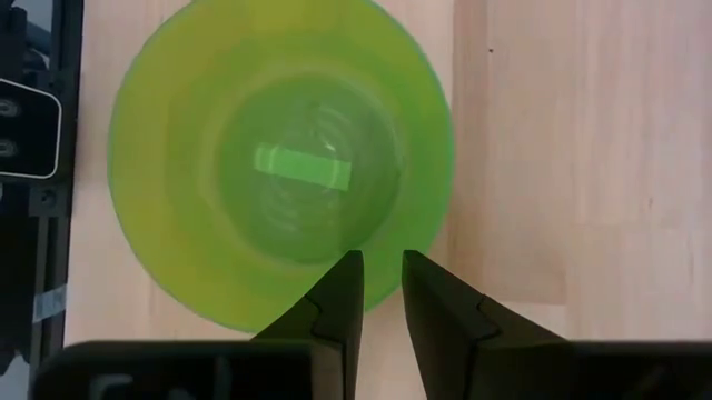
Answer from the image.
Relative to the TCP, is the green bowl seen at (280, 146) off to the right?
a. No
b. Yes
a.
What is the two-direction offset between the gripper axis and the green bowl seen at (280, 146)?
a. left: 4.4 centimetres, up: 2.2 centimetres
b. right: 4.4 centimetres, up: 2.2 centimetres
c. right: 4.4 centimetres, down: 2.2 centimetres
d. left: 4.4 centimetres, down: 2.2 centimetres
a.
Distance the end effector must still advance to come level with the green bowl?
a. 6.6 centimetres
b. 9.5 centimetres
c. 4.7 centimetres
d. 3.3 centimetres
a.
